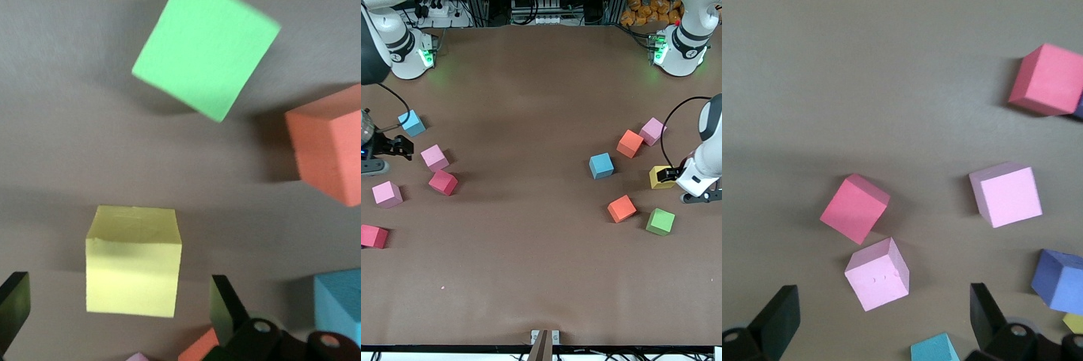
[request] How far must I push the gripper forward so the fingertips line up with the yellow block at (x=135, y=260)?
[reply] 1.7 inches forward.
[request] Need to align with the yellow block at (x=135, y=260): what's my horizontal and vertical correction?
[reply] Approximately 0.3 inches to the right and 0.0 inches up.
